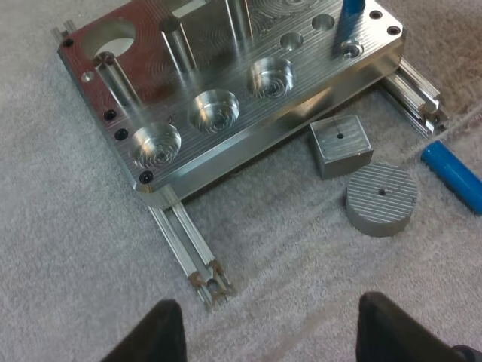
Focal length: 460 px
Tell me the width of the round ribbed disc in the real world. 48mm
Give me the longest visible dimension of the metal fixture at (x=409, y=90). 60mm
